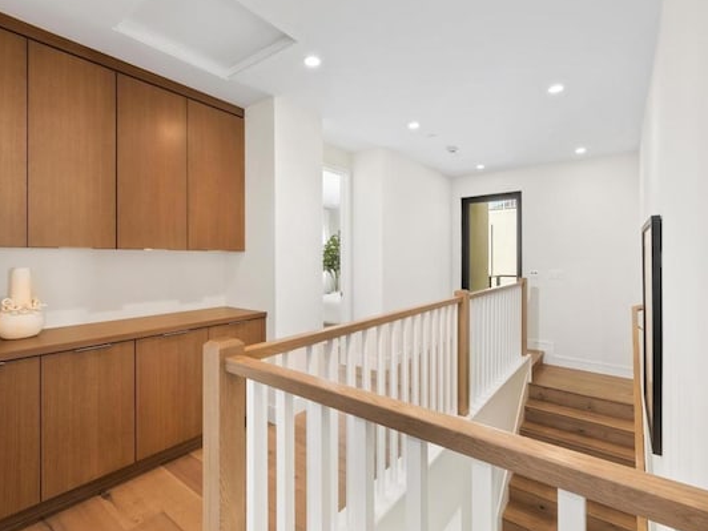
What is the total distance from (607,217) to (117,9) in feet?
16.8

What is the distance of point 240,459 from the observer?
109 centimetres

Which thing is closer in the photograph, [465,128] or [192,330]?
[192,330]

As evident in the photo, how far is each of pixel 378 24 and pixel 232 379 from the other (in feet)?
6.31

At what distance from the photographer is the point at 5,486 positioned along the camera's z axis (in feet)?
5.32

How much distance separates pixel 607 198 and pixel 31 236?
552cm

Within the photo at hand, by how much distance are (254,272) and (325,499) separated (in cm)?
219

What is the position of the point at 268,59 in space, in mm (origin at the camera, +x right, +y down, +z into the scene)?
(-540, -1285, 2271)

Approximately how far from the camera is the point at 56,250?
7.31ft

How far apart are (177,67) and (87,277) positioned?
1498 millimetres

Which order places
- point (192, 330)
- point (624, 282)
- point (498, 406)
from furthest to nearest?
1. point (624, 282)
2. point (498, 406)
3. point (192, 330)

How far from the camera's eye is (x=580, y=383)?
4273mm

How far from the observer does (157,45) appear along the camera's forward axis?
2.11m

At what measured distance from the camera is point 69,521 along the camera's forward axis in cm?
177

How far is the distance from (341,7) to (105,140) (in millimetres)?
1579

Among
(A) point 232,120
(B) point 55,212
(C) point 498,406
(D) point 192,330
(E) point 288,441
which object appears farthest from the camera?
(C) point 498,406

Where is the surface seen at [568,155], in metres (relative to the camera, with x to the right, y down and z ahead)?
(2.58, -1.33, 4.60)

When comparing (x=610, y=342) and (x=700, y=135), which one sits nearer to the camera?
(x=700, y=135)

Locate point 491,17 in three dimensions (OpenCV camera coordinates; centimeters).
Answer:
(71, -129, 195)

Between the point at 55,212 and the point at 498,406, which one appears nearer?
the point at 55,212

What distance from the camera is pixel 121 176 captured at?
225 centimetres

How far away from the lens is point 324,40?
210cm

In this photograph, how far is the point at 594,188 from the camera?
15.4 feet
